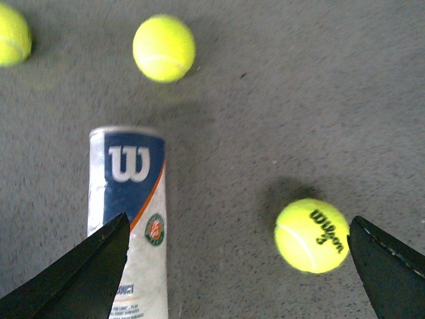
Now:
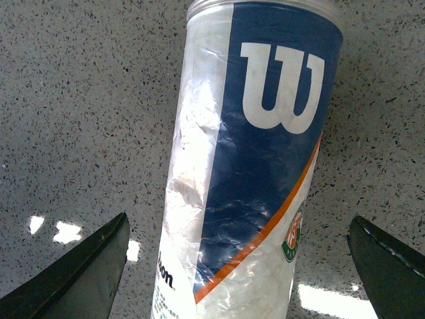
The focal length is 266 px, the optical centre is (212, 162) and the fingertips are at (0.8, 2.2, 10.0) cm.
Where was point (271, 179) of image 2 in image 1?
[130, 203]
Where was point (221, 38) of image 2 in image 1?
[101, 147]
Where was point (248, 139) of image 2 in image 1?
[116, 187]
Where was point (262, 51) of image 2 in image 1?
[117, 150]
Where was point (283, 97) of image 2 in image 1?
[129, 166]
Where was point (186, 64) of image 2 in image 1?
[90, 159]
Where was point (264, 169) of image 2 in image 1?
[126, 199]
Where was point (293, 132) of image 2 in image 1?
[137, 181]
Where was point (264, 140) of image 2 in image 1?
[123, 186]
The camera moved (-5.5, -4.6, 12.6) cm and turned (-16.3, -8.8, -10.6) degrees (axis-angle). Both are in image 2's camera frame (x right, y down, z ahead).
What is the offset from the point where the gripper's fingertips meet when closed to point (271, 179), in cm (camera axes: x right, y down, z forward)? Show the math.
Same point in image 1: (130, 203)
Lens distortion: small
Without the rotation = (130, 203) rotated by (16.3, 8.8, 10.6) degrees = (174, 115)
Shift in x = 174 - 271 = -97 px
Pixels from centre = 174 - 212 = -38 px
Depth = (focal length × move right - pixels from centre × move ahead) / shift = (266 × (-5.5) - (-38) × 12.6) / (-97) = (-1463 - (-478.8)) / (-97) = -984.2 / (-97) = 10.1 cm
Right of the camera = (x - centre x) × depth / focal length = (271 - 212) × 10.1 / 266 = 2.2 cm
Down from the camera = (y - centre y) × depth / focal length = (179 - 162) × 10.1 / 266 = 0.6 cm
Offset = (right, down, depth) - fingertips = (2.2, 0.6, 10.1) - (0.8, 2.2, 10.0) = (1.4, -1.6, 0.1) cm
Is that point where the fingertips would close? maybe
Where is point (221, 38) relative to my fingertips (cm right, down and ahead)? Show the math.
Same point in image 1: (101, 147)
Lens distortion: small
Without the rotation = (101, 147) rotated by (16.3, 8.8, 10.6) degrees = (152, 53)
Shift in x = 152 - 221 = -69 px
Pixels from centre = 152 - 212 = -60 px
Depth = (focal length × move right - pixels from centre × move ahead) / shift = (266 × (-5.5) - (-60) × 12.6) / (-69) = (-1463 - (-756)) / (-69) = -707 / (-69) = 10.2 cm
Right of the camera = (x - centre x) × depth / focal length = (221 - 212) × 10.2 / 266 = 0.3 cm
Down from the camera = (y - centre y) × depth / focal length = (38 - 162) × 10.2 / 266 = -4.8 cm
Offset = (right, down, depth) - fingertips = (0.3, -4.8, 10.2) - (0.8, 2.2, 10.0) = (-0.5, -7.0, 0.2) cm
Is that point where the fingertips would close? no
